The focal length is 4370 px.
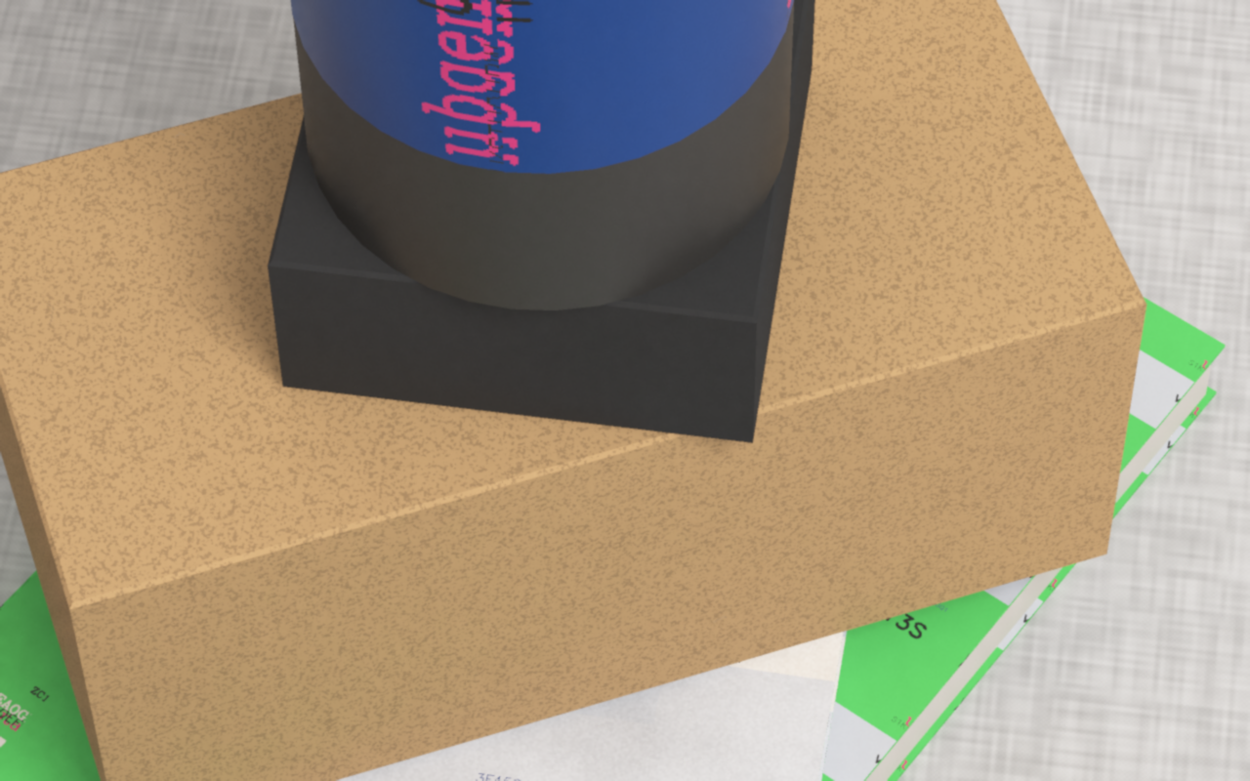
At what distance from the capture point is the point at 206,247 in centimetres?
82.4

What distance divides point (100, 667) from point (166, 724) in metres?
0.029

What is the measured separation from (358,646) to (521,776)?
5.6 centimetres

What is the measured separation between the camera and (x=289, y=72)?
1.002 metres

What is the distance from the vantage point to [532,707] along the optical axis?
0.863 m

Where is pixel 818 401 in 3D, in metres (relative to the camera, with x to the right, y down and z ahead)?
(0.036, 0.002, 0.806)

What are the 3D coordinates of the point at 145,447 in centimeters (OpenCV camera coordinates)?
(-8.8, 1.0, 79.9)

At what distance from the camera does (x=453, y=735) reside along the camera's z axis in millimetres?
861

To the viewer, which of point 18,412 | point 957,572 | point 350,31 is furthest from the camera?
point 957,572

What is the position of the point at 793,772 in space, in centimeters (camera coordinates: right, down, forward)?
(3.3, 7.5, 86.2)

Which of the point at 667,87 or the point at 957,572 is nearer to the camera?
the point at 667,87

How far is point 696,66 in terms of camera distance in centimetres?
72.4

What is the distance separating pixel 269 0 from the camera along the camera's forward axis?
1014mm

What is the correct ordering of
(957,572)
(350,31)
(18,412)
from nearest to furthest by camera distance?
(350,31), (18,412), (957,572)

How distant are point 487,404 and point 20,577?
167 mm

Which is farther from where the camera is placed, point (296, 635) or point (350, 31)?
point (296, 635)

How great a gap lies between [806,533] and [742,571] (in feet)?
0.049

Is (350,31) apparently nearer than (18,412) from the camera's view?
Yes

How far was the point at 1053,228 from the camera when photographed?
82.5cm

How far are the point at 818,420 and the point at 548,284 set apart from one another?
0.075 meters

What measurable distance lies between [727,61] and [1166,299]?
0.849ft

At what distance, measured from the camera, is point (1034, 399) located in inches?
32.70

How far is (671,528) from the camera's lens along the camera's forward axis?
2.707 ft
